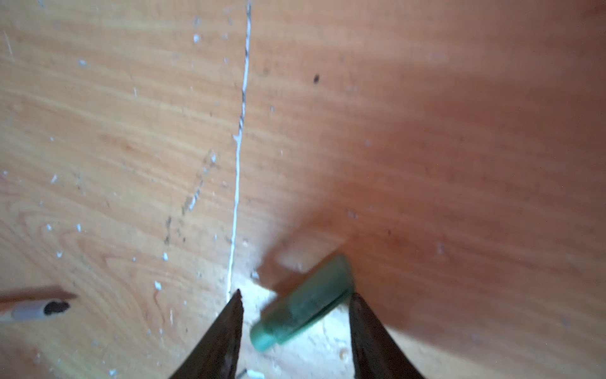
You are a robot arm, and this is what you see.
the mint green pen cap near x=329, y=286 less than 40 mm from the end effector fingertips Yes.
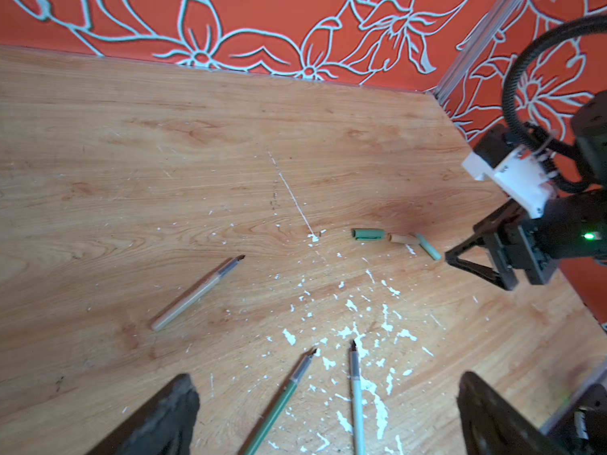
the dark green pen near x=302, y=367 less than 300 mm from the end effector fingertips Yes.
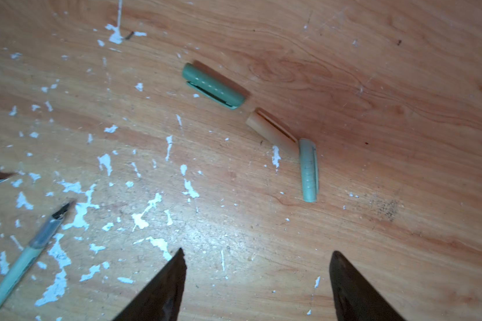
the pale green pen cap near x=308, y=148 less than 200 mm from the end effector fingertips Yes.
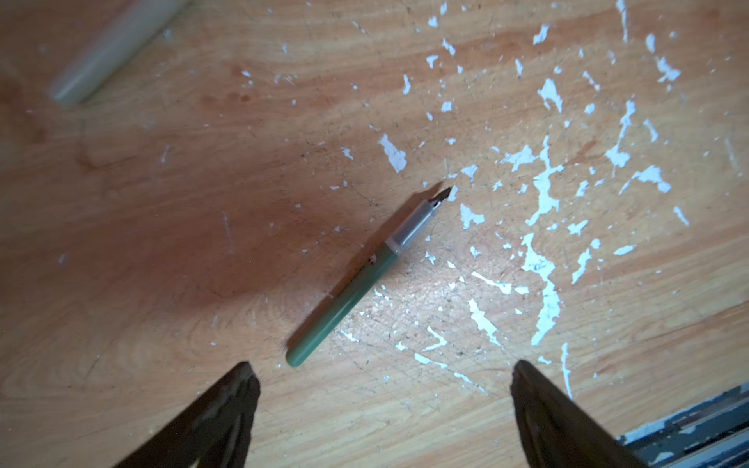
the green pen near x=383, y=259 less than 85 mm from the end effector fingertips Yes.
